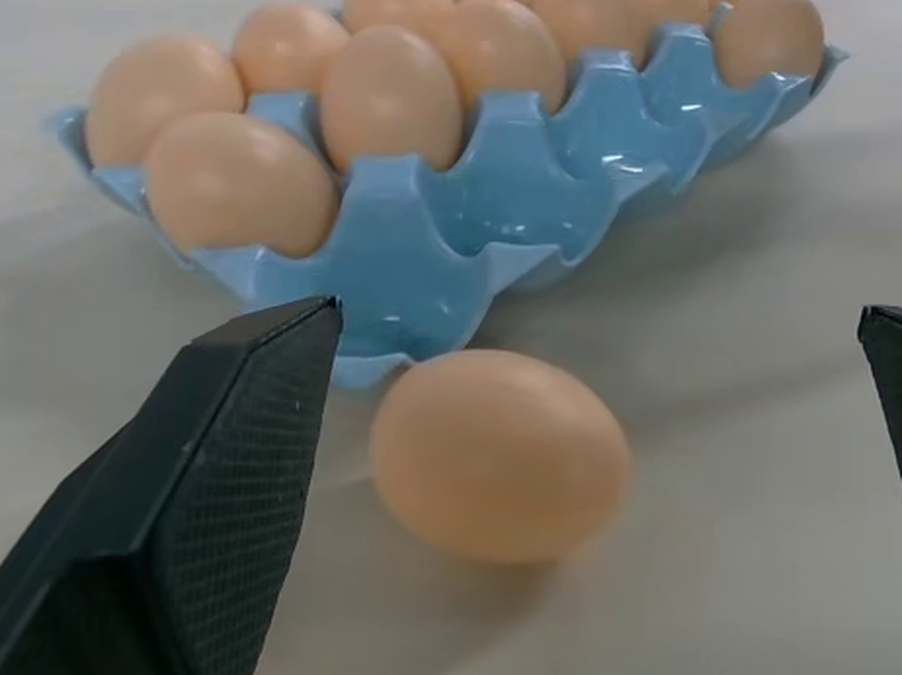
To grasp the egg at (498, 455), what opening width is needed? Roughly is fine.
approx. 5 cm

Which sits further from the lens, the egg at (498, 455) or the light blue carton?
the light blue carton

